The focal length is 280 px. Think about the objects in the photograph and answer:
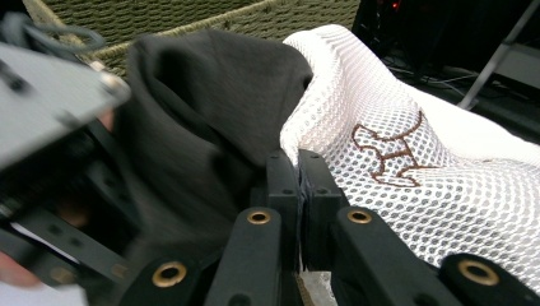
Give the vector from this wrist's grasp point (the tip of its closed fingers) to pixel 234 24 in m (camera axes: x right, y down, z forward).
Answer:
(-0.045, -0.145, 0.181)

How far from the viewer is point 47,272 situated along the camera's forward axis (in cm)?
11.2

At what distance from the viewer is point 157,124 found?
0.128 metres

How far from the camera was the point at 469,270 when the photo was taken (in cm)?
5.6

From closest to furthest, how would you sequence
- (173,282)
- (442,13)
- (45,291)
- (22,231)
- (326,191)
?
(173,282), (326,191), (22,231), (45,291), (442,13)

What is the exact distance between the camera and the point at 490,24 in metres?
1.407

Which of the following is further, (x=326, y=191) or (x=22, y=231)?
(x=22, y=231)

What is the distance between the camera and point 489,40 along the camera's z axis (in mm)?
1443

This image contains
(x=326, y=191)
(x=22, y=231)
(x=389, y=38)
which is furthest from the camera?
(x=389, y=38)

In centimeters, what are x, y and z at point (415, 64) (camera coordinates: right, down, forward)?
(84.1, -51.1, 157.2)

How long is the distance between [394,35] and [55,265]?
197.6 cm

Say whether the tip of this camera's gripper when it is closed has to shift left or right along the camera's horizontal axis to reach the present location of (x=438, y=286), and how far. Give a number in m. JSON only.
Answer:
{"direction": "right", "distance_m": 0.022}

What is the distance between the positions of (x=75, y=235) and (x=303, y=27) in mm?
344

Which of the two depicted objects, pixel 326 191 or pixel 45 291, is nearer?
pixel 326 191

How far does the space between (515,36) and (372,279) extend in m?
1.785

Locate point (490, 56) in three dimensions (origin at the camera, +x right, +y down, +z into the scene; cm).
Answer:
(119.7, -52.3, 147.8)

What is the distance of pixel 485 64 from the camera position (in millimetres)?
1515

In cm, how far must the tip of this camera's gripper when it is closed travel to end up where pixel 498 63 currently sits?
176.9

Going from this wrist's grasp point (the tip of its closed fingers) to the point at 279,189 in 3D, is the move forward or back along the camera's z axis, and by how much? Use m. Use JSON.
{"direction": "back", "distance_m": 0.030}

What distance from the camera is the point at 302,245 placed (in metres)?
0.087

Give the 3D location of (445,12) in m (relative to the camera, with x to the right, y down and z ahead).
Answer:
(0.878, -0.705, 1.365)

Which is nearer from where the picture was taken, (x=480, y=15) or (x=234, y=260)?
(x=234, y=260)

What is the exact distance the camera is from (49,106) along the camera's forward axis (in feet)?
0.300

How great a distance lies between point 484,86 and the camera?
150.8 centimetres

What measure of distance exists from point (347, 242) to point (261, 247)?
2.0 cm

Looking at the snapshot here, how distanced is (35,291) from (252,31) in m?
0.304

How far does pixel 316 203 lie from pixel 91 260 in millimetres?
104
